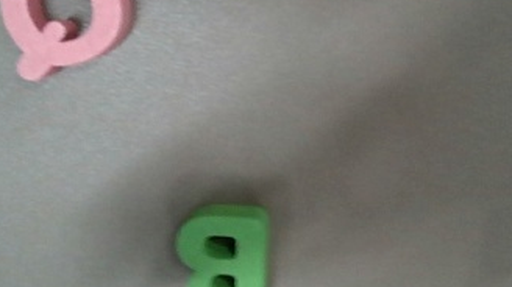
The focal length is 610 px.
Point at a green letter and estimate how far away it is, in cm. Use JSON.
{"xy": [222, 242], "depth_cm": 17.8}
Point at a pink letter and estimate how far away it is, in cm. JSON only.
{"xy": [49, 42], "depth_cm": 15.9}
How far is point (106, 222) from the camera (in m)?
0.18
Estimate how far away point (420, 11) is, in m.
0.16
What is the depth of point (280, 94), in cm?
16.7
